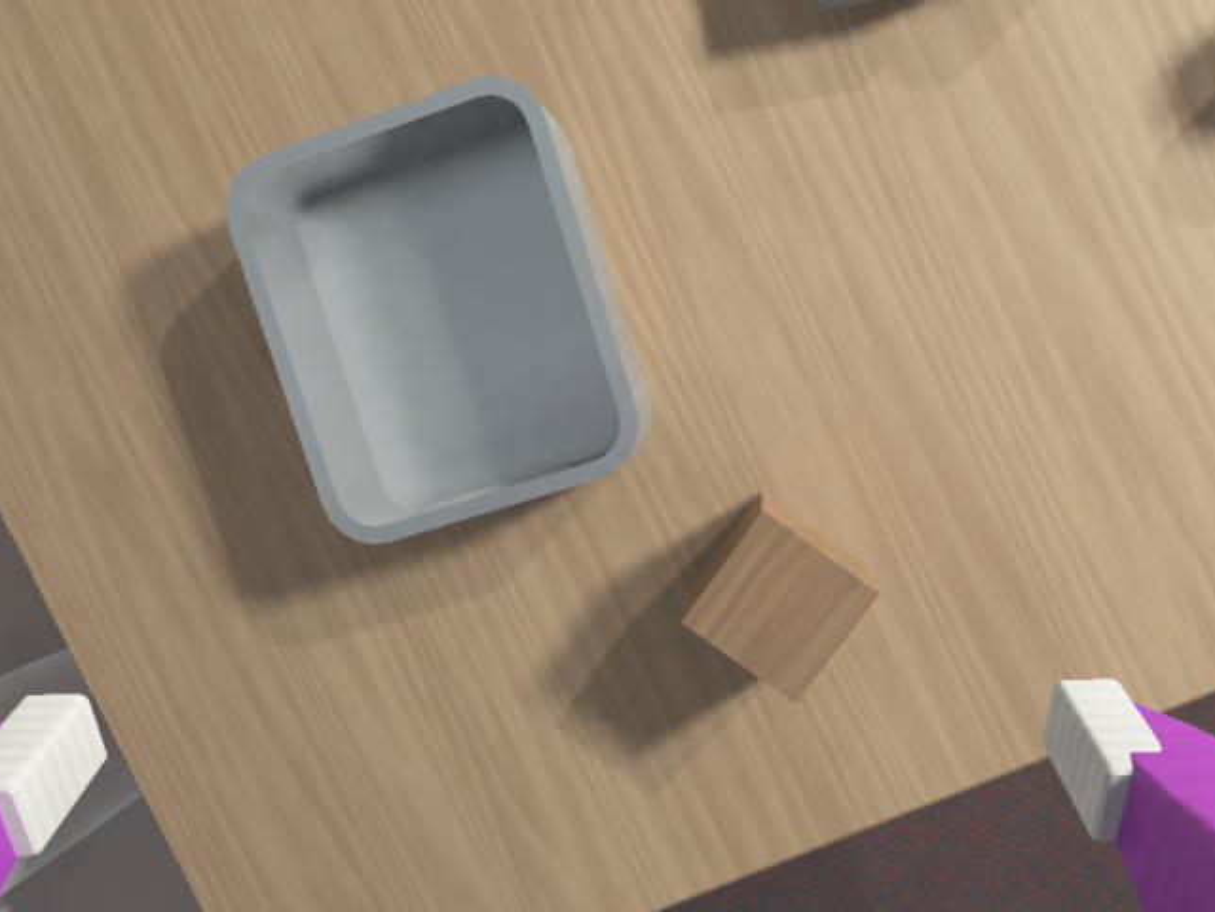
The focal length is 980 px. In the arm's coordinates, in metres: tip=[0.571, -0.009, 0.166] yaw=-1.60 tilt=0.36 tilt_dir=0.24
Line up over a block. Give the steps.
Block: at (779, 597)
Spot straight below the gripper: (684, 494)
Error right in the picture ≈ 0.028 m
Error up in the picture ≈ -0.023 m
Picture right, in the arm's axes = (cos(yaw), sin(yaw)) = (cos(-1.60), sin(-1.60)) = (-0.029, -1.000)
Picture up, in the arm's axes = (-sin(yaw), cos(yaw)) = (1.000, -0.029)
Move = error right * picture right + error up * picture up = 0.028 * (-0.029, -1.000) + (-0.023) * (1.000, -0.029) = (-0.024, -0.027) m
Goal = tip + move = (0.571, -0.009) + (-0.024, -0.027) = (0.547, -0.036) m
Distance to move = sqrt((-0.024)^2 + (-0.027)^2) = 0.036 m
Lined up to begin with (within 0.02 m)? 0.036 >= 0.02, so no
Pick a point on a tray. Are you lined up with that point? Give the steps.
Tray: at (439, 310)
Spot straight below the gripper: (684, 494)
Error right in the picture ≈ -0.074 m
Error up in the picture ≈ 0.057 m
Picture right, in the arm's axes = (cos(yaw), sin(yaw)) = (cos(-1.60), sin(-1.60)) = (-0.029, -1.000)
Picture up, in the arm's axes = (-sin(yaw), cos(yaw)) = (1.000, -0.029)
Move = error right * picture right + error up * picture up = -0.074 * (-0.029, -1.000) + 0.057 * (1.000, -0.029) = (0.059, 0.072) m
Goal = tip + move = (0.571, -0.009) + (0.059, 0.072) = (0.630, 0.063) m
Distance to move = sqrt(0.059^2 + 0.072^2) = 0.093 m
Lined up (within 0.02 m)? 0.093 >= 0.02, so no
